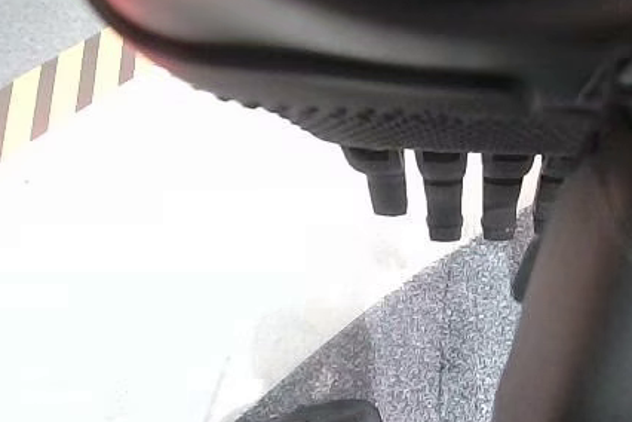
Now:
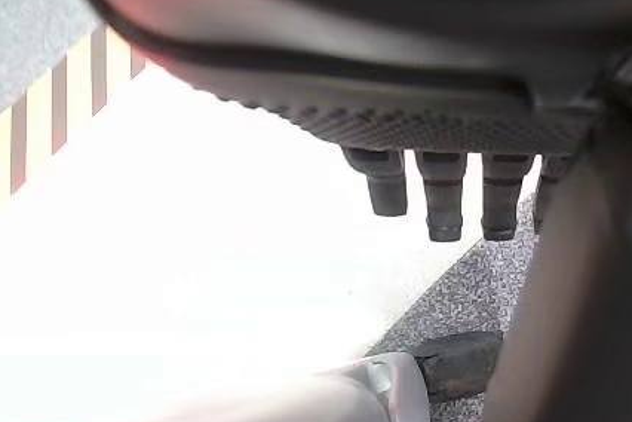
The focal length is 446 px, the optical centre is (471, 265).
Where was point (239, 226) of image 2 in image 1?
[122, 288]
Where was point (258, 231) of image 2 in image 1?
[142, 294]
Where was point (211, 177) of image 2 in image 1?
[99, 239]
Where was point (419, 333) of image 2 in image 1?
[295, 401]
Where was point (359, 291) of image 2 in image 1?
[240, 358]
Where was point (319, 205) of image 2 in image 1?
[210, 273]
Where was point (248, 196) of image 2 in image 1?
[136, 260]
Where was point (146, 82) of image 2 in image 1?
[45, 142]
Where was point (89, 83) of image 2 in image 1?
out of view
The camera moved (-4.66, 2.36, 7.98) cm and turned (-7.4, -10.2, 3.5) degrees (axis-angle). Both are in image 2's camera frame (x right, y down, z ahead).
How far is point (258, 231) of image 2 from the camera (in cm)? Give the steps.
In image 1: (142, 294)
Lens distortion: small
Without the rotation = (142, 294) rotated by (7.4, 10.2, -3.5) degrees = (252, 252)
Disparity in y = 252 − 231 = 21 px
Pixels from centre = 252 − 265 = -13 px
Depth = (focal length × move down − pixels from centre × move ahead) / disparity = (446 × 2.36 − (-13) × 7.98) / 21 = (1052.56 − (-103.74)) / 21 = 1156.3 / 21 = 55.1 cm
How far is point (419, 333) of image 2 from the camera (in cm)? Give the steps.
In image 1: (295, 401)
Lens distortion: small
Without the rotation = (295, 401) rotated by (7.4, 10.2, -3.5) degrees = (392, 342)
Disparity in x = 392 − 419 = -27 px
Pixels from centre = 392 − 471 = -79 px
Depth = (focal length × move right − pixels from centre × move ahead) / disparity = (446 × (-4.66) − (-79) × 7.98) / (-27) = (-2078.36 − (-630.42)) / (-27) = -1447.94 / (-27) = 53.6 cm
